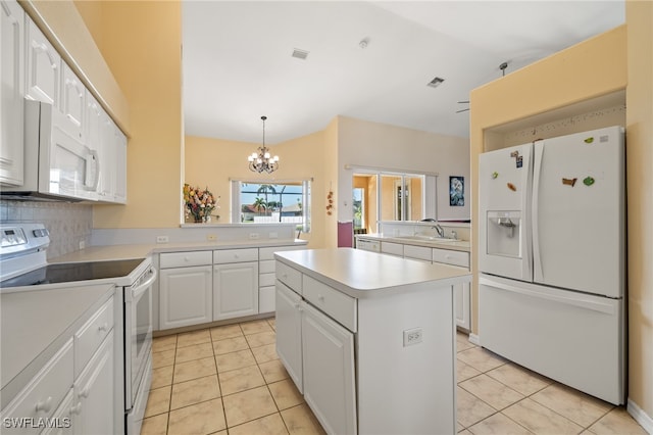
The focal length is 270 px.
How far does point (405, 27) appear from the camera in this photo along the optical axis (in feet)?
10.9

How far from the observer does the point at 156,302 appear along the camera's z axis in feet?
8.65

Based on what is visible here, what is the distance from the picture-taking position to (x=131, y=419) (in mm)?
1386

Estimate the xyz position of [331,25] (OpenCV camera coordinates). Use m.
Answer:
(0.05, -2.25, 3.17)

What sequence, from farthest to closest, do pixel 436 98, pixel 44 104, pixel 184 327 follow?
pixel 436 98 > pixel 184 327 > pixel 44 104

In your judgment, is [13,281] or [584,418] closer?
[13,281]

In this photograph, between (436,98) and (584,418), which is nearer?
(584,418)

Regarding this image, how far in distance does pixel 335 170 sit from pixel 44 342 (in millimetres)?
4941

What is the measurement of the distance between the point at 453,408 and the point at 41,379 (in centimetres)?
163

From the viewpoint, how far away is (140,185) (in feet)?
9.61

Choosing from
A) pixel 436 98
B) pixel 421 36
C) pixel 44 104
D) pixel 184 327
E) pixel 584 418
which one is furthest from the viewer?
pixel 436 98

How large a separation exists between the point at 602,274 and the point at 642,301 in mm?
218

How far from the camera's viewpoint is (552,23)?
301cm

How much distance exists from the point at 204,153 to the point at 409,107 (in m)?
4.45

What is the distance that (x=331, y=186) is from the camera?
5.61 meters

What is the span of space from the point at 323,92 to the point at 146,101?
2615 millimetres

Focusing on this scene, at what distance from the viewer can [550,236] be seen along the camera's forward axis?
6.37 ft

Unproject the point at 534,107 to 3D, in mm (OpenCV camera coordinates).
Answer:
(1681, -888, 2199)

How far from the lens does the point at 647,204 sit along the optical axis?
5.19ft

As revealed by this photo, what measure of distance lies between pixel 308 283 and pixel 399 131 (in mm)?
5285

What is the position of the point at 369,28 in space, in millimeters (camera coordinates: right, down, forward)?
(520, -2270, 3258)

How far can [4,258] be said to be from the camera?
1.33m

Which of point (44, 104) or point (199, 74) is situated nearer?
point (44, 104)
